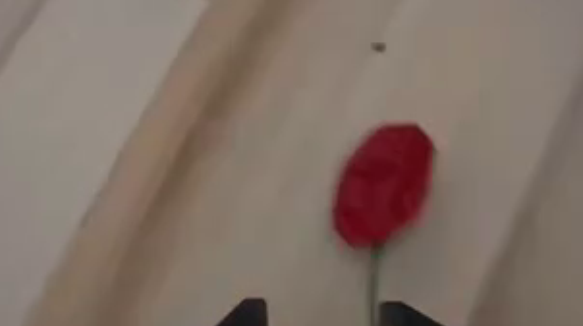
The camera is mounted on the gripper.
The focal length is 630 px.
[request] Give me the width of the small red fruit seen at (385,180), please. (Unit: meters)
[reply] From the image, the width of the small red fruit seen at (385,180) is estimated at 0.020 m.
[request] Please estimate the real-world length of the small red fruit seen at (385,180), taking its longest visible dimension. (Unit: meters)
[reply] The real-world length of the small red fruit seen at (385,180) comes to approximately 0.032 m.
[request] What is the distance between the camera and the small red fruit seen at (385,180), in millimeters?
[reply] From where the picture was taken, the small red fruit seen at (385,180) is about 147 mm away.
